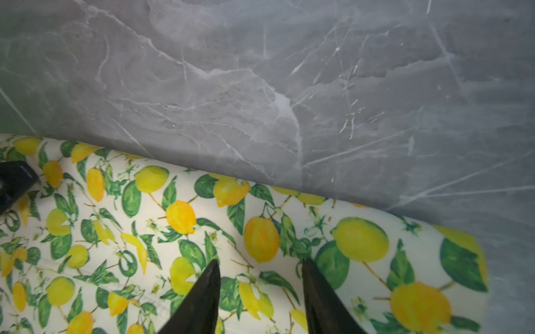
From the end effector fingertips to the lemon-print skirt it is 5 inches.
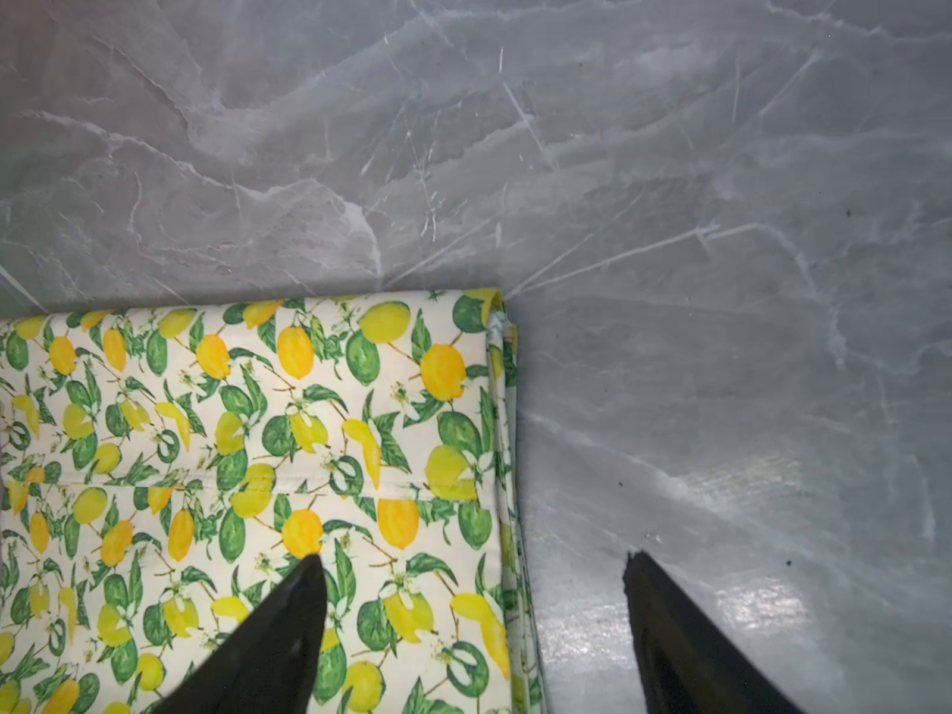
From the end effector fingertips to the cloth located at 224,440 it is 8 inches.
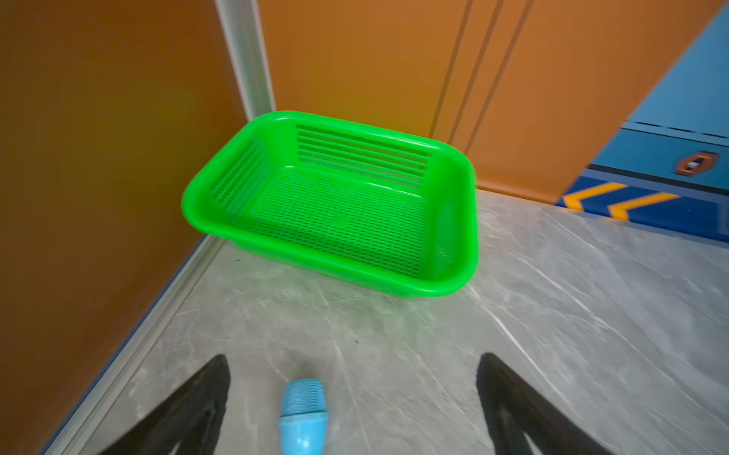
From the end effector fingertips to the green perforated basket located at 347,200 it is 15 inches.
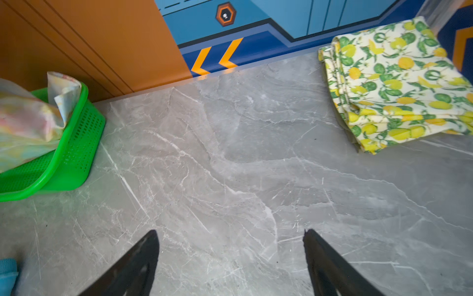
From the end effector fingertips to the floral cloth located at 401,94 it is 14 inches.
